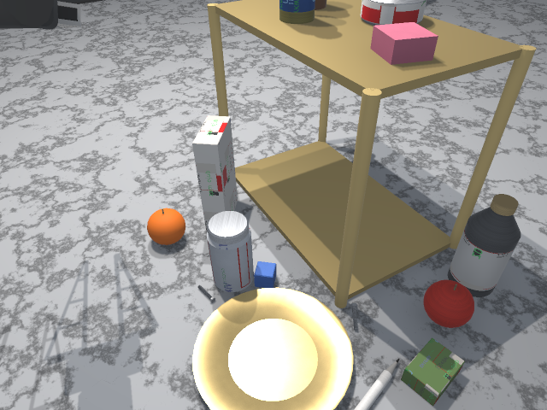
distance camera to the jar at 230,250 ... 55.7 centimeters.
farthest of the block at 265,274 and the surface at 501,49 ... The block at 265,274.
the surface at 27,194 / the block at 265,274 distance ... 53.4 centimeters.
distance from the box at 432,371 to the jar at 230,250 ... 29.2 centimeters.
distance the surface at 259,51 to the surface at 461,305 ... 115.7 centimeters.
closer: the surface at 259,51 or the surface at 220,277 ... The surface at 220,277.
est. distance the surface at 38,58 to the surface at 220,277 ... 124.7 centimeters.
